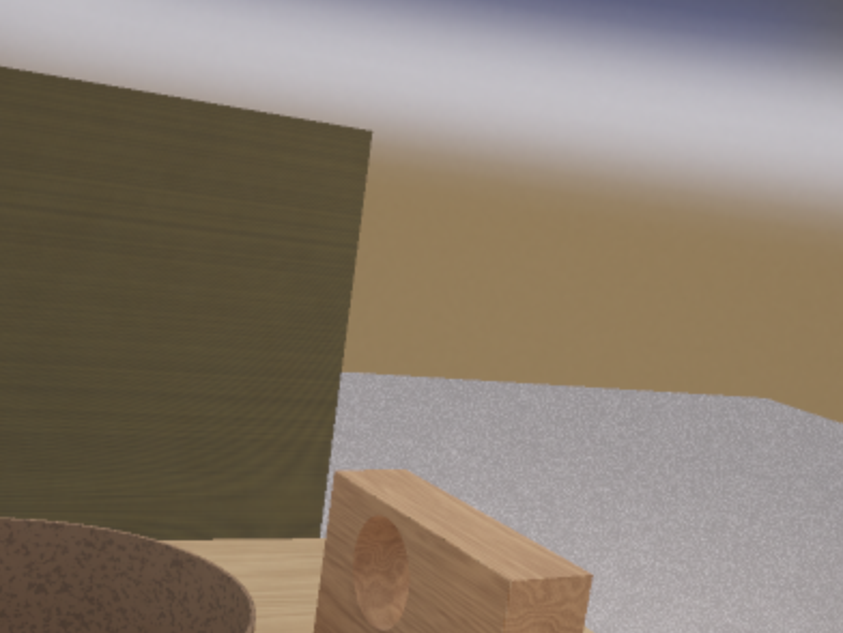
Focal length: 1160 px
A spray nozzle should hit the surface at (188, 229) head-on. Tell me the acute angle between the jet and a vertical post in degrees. 90
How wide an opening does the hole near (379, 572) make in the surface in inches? 1.8
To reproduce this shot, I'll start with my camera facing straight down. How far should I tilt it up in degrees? 84
